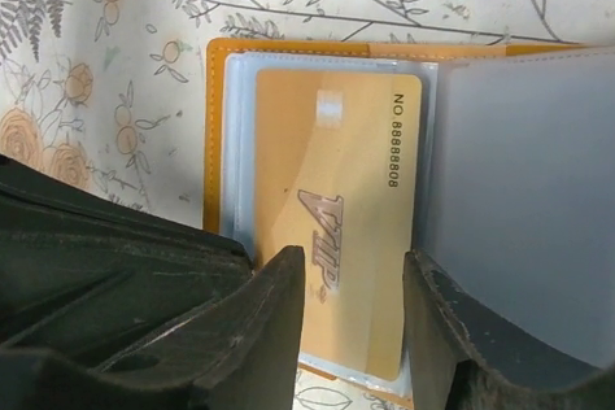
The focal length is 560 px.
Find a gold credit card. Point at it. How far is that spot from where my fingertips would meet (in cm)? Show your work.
Where the fingertips would meet: at (352, 261), depth: about 14.9 cm
Gold credit card: at (336, 117), depth: about 15.1 cm
Forward = object depth - fingertip depth = 15.1 - 14.9 = 0.2 cm
Right of the fingertips: about -0.4 cm
Down from the fingertips: about -3.8 cm
Distance = sqrt(forward^2 + right^2 + down^2) = sqrt(0.2^2 + (-0.4)^2 + (-3.8)^2) = 3.8 cm
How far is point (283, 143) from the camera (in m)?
0.16
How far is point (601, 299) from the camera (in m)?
0.12
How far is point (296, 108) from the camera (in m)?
0.16
